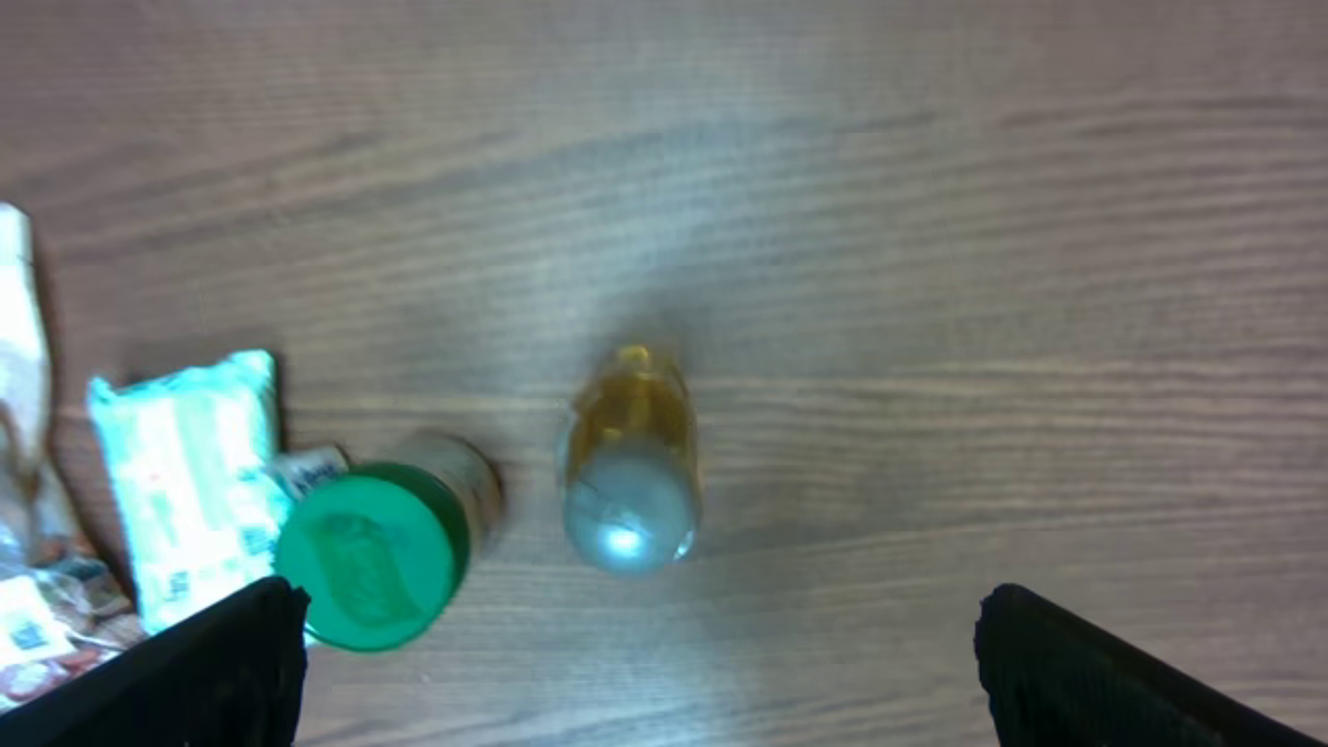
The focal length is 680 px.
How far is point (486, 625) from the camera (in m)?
0.327
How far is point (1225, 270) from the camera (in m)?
0.318
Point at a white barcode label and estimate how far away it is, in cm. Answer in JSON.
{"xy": [44, 644], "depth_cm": 29.4}
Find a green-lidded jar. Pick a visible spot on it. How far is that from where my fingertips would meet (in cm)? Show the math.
Where the fingertips would meet: at (656, 617), depth: about 9.5 cm
Green-lidded jar: at (384, 536), depth: about 23.8 cm
Forward = object depth - fingertip depth = 23.8 - 9.5 = 14.3 cm
Right of the fingertips: about -9.7 cm
Down from the fingertips: about 2.4 cm
Total distance = sqrt(forward^2 + right^2 + down^2) = sqrt(14.3^2 + (-9.7)^2 + 2.4^2) = 17.4 cm
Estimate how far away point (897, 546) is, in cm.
32.6
